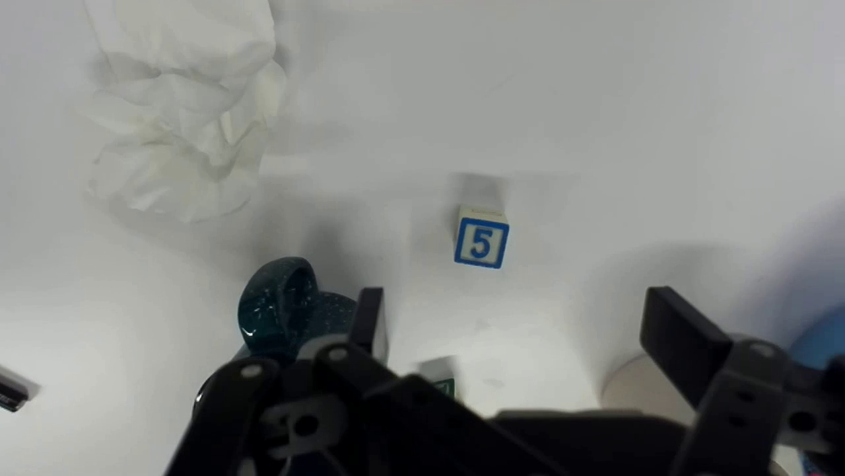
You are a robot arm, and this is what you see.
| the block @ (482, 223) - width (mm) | 31 |
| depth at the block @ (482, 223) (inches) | 12 |
